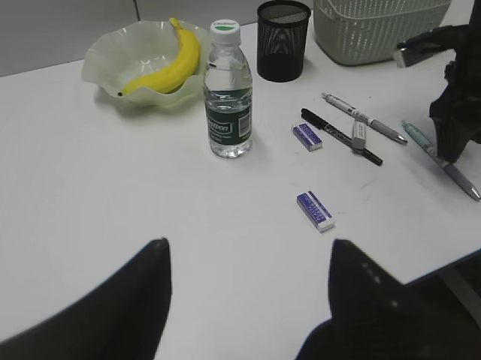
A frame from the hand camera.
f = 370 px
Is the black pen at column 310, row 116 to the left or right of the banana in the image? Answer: right
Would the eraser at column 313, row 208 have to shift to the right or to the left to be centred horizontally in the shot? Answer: left
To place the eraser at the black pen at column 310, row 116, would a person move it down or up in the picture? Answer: up
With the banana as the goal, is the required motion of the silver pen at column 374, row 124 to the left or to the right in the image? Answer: left
